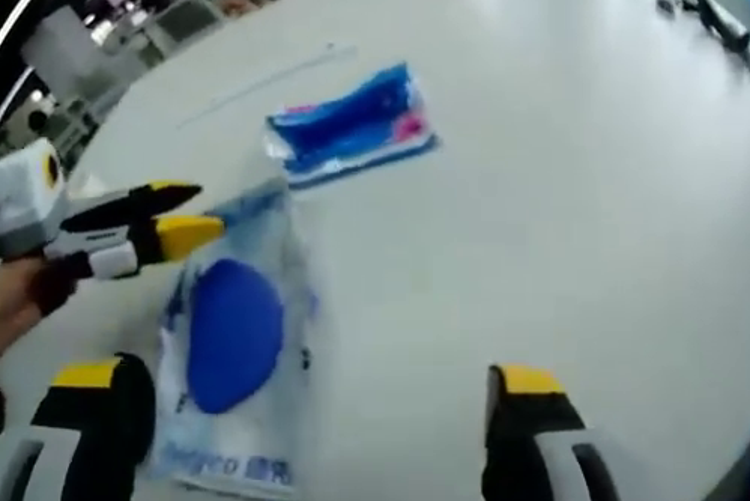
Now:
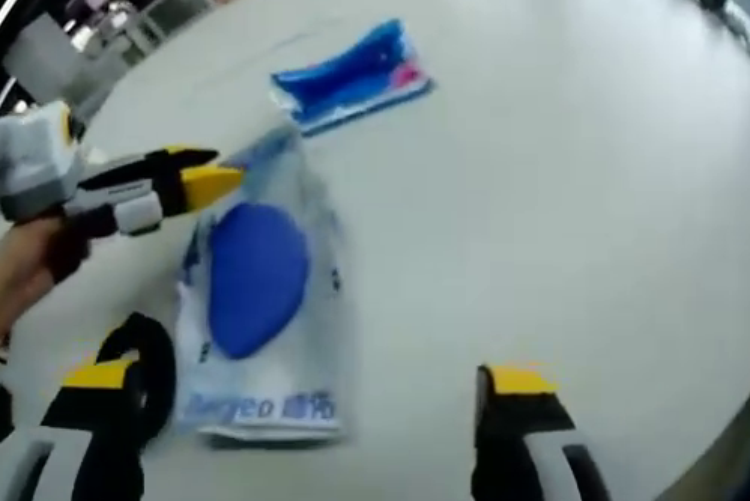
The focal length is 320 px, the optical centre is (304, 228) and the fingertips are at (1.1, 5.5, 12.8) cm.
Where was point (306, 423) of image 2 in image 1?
[266, 485]
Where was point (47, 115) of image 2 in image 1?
[29, 156]
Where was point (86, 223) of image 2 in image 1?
[65, 267]
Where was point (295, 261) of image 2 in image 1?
[270, 331]
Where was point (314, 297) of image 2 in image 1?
[283, 371]
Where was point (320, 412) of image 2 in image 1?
[280, 478]
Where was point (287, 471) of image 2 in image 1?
out of view
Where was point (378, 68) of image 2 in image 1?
[380, 114]
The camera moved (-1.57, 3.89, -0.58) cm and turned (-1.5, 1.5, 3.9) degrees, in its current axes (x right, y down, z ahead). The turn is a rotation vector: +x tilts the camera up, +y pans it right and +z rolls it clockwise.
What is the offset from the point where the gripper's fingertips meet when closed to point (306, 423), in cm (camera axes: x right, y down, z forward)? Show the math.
Match in image 1: (266, 485)
Lens distortion: too large to triangulate
Depth ≈ 13.6 cm
Right of the camera ≈ 0.1 cm
Down from the camera ≈ 9.6 cm
From the fingertips = (right, down, depth) - fingertips = (0.1, 9.6, 13.6) - (1.1, 5.5, 12.8) = (-1.0, 4.1, 0.8) cm
Between the fingers? no
